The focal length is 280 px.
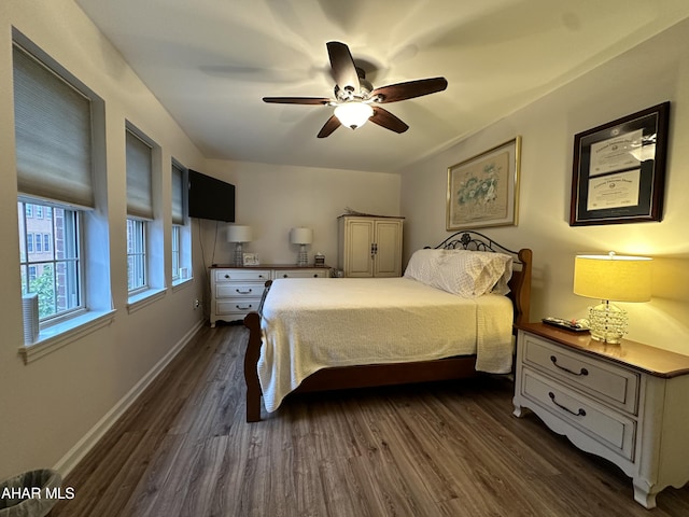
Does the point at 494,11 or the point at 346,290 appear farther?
the point at 346,290

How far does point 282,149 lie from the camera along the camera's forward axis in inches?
148

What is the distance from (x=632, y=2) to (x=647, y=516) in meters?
2.49

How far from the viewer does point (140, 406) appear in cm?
205

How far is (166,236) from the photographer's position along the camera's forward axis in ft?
9.04

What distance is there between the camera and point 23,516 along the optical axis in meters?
0.95

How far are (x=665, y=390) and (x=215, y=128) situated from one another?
3994mm

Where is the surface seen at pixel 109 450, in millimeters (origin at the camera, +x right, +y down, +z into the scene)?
(-1338, 1093, 1615)

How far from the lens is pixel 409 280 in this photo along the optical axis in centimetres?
336

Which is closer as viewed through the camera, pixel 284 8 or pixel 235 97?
pixel 284 8

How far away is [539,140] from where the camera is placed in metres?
2.43

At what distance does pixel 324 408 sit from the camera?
2102 mm

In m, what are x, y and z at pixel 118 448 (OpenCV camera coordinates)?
(-1.30, 1.09, 1.63)

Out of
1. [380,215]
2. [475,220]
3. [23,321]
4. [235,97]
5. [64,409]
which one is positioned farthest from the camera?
[380,215]

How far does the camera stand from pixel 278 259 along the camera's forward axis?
4.66 meters

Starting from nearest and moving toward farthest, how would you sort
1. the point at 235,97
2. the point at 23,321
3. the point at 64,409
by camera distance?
the point at 23,321 → the point at 64,409 → the point at 235,97

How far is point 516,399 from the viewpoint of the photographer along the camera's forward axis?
2.04 metres

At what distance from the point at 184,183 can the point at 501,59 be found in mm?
3463

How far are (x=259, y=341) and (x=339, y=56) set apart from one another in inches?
71.0

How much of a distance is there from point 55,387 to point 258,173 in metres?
3.69

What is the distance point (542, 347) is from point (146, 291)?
3170mm

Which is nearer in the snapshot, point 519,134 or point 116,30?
point 116,30

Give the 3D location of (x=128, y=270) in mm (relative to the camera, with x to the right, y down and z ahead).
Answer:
(-1714, 98, 2254)
